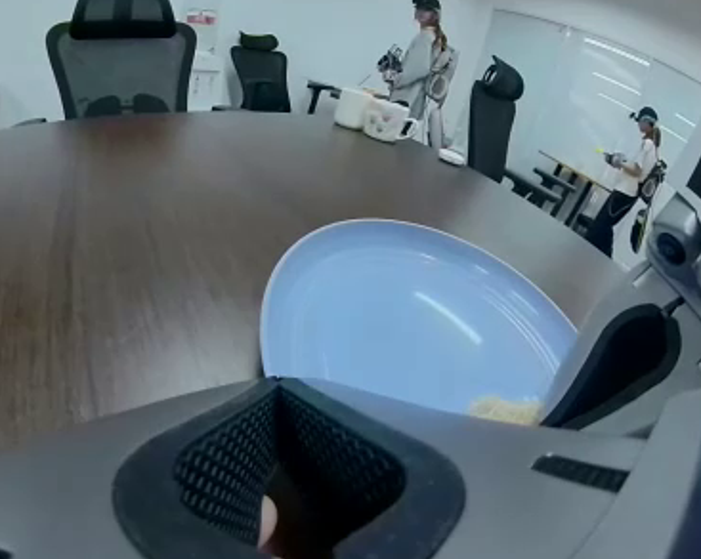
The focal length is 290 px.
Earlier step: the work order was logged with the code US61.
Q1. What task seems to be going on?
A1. Handling a plate or what's on it

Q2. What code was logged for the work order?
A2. The work order code was US61.

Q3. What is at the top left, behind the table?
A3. It is a black office chair.

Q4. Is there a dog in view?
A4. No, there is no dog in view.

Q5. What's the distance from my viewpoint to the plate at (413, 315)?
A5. 0.227 m.

